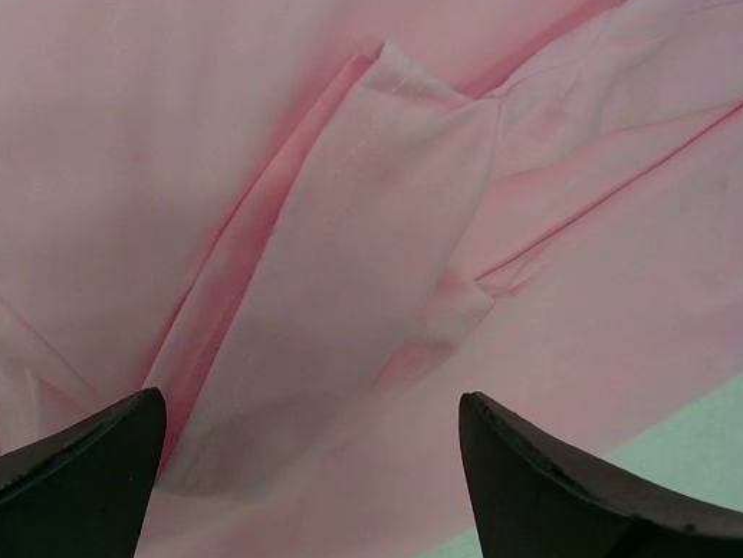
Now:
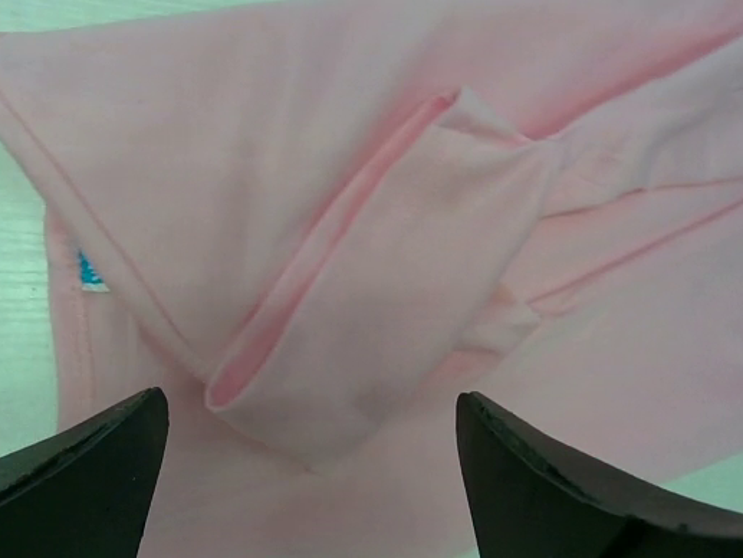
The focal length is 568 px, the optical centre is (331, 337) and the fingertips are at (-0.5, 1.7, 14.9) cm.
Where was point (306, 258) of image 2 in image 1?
[218, 273]
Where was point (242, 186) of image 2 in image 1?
[134, 195]
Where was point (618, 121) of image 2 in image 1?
[567, 65]
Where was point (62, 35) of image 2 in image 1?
out of view
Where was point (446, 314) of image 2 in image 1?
[394, 308]
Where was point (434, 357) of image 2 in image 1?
[384, 357]
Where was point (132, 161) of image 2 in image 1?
out of view
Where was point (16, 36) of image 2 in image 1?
out of view
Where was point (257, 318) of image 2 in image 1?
[164, 354]
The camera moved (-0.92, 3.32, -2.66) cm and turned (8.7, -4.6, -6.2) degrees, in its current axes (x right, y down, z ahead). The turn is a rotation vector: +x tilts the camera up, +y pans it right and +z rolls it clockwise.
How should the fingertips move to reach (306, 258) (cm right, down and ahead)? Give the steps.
Same point in image 1: (218, 273)
Lens distortion: small
Without the rotation = (218, 273) rotated by (-8.7, 4.6, 6.2) degrees = (268, 351)
Disparity in y = 351 - 258 = 93 px
Pixels from centre = 351 - 337 = 14 px
Depth = (focal length * move down - pixels from centre * move ahead) / disparity = (568 * 3.32 - 14 * (-2.66)) / 93 = (1885.76 - (-37.24)) / 93 = 1923 / 93 = 20.7 cm
Right of the camera = (x - centre x) * depth / focal length = (306 - 331) * 20.7 / 568 = -0.9 cm
Down from the camera = (y - centre y) * depth / focal length = (258 - 337) * 20.7 / 568 = -2.9 cm
Offset = (right, down, depth) - fingertips = (-0.9, -2.9, 20.7) - (-0.5, 1.7, 14.9) = (-0.4, -4.6, 5.8) cm
Between the fingers? no
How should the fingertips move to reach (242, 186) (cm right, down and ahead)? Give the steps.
Same point in image 1: (134, 195)
Lens distortion: small
Without the rotation = (134, 195) rotated by (-8.7, 4.6, 6.2) degrees = (199, 269)
Disparity in y = 269 - 186 = 83 px
Pixels from centre = 269 - 337 = -68 px
Depth = (focal length * move down - pixels from centre * move ahead) / disparity = (568 * 3.32 - (-68) * (-2.66)) / 83 = (1885.76 - 180.88) / 83 = 1704.88 / 83 = 20.5 cm
Right of the camera = (x - centre x) * depth / focal length = (242 - 331) * 20.5 / 568 = -3.2 cm
Down from the camera = (y - centre y) * depth / focal length = (186 - 337) * 20.5 / 568 = -5.4 cm
Offset = (right, down, depth) - fingertips = (-3.2, -5.4, 20.5) - (-0.5, 1.7, 14.9) = (-2.7, -7.1, 5.6) cm
Between the fingers? no
